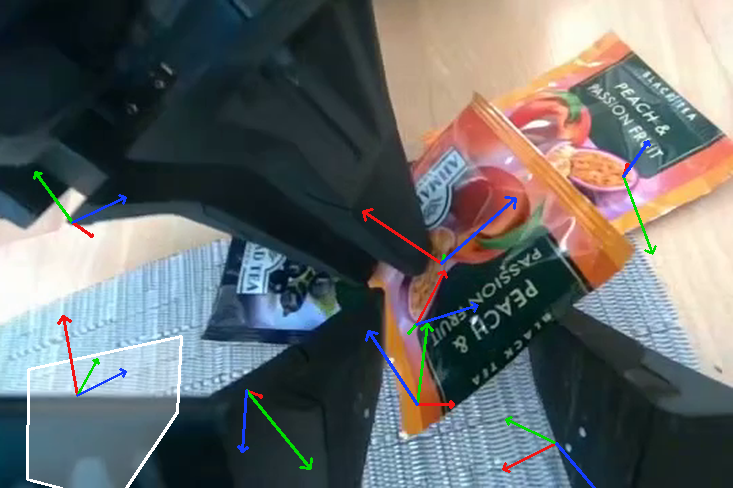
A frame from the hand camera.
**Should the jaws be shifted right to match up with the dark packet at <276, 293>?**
No.

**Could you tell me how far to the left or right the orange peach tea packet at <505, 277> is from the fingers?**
1.0 centimeters to the right.

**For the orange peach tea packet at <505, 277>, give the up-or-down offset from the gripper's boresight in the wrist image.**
1.3 centimeters up.

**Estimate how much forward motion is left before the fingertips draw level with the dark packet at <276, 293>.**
4.1 centimeters.

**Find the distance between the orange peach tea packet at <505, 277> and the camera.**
10.1 centimeters.

